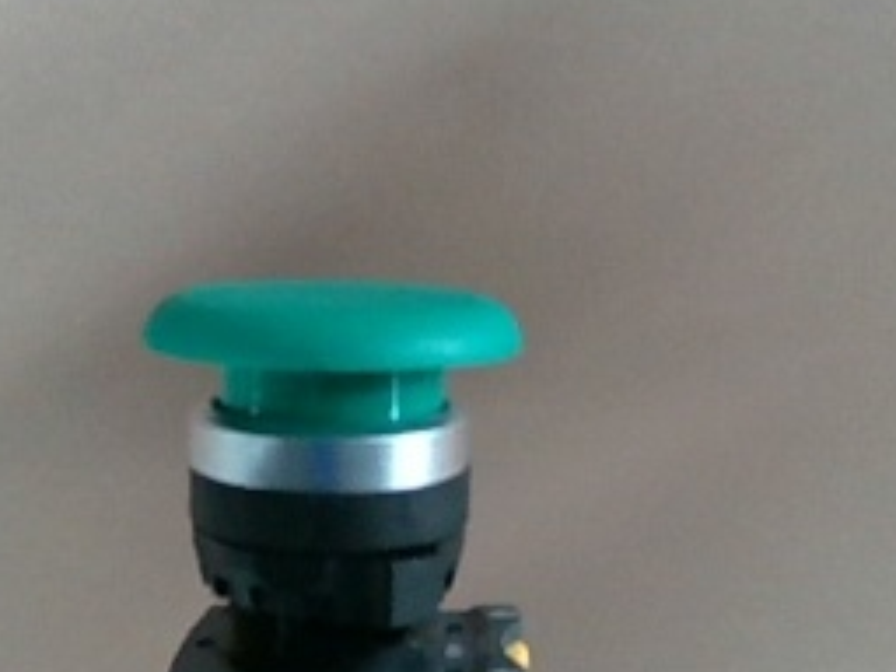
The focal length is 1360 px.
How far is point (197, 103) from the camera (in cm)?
32.5
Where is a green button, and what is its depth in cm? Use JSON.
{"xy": [327, 358], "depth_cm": 13.8}
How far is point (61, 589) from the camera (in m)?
0.37
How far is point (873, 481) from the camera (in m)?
0.37
